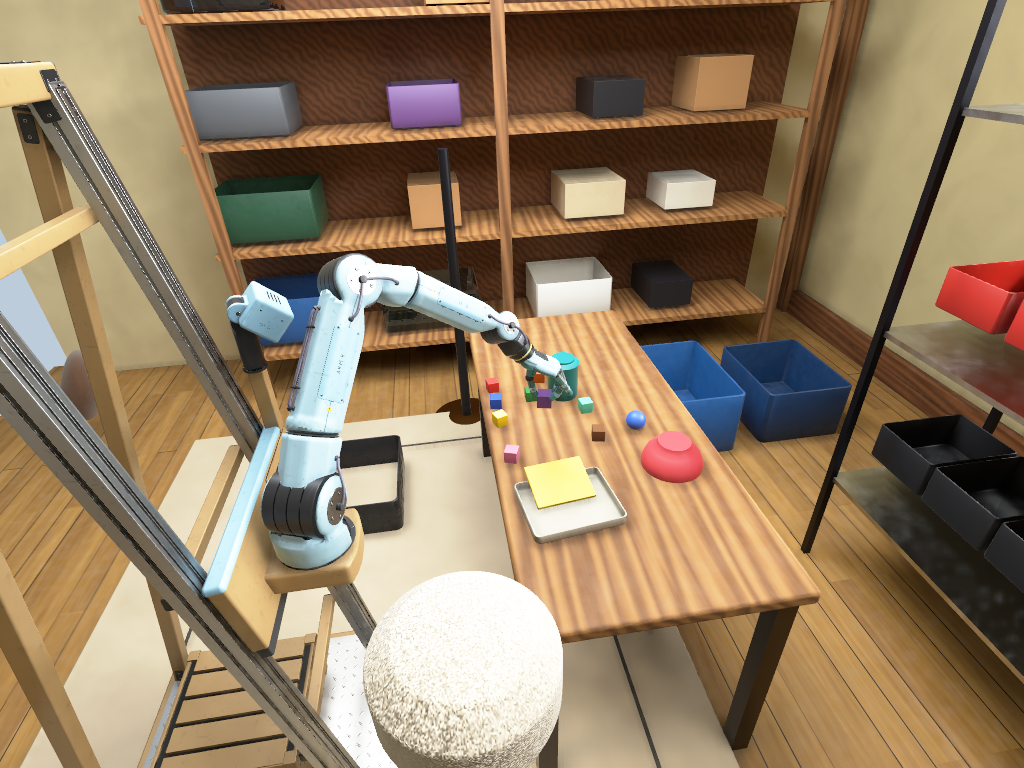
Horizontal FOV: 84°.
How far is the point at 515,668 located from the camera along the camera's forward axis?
0.881 meters

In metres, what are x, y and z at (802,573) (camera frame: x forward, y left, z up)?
(1.259, -0.648, -0.423)

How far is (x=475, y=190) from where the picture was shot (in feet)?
10.738

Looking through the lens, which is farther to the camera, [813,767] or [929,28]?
[929,28]

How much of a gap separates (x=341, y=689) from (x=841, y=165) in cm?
375.6

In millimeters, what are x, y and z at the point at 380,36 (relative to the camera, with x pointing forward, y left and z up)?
(2817, 656, 1734)

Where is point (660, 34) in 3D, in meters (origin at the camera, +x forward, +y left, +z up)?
(2.998, -0.788, 1.856)

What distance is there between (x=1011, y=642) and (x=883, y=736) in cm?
44.5

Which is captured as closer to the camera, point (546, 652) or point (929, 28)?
point (546, 652)

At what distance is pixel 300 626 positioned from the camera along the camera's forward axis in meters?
1.956

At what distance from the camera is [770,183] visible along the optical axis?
359.0 cm

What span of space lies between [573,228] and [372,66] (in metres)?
1.311

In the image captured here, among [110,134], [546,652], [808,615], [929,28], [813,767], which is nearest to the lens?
[546,652]

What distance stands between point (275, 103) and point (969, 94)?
8.368 ft

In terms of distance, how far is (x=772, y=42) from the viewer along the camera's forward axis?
3099 mm

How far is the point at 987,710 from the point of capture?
166.7 cm

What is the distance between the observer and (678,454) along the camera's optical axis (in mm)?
1515

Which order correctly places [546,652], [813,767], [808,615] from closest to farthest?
[546,652] → [813,767] → [808,615]

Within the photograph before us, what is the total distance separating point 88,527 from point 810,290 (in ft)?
13.984

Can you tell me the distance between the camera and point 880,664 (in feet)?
5.895

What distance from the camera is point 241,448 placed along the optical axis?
1.259 meters

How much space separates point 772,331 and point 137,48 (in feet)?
12.841

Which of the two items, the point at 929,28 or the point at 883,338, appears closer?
the point at 883,338
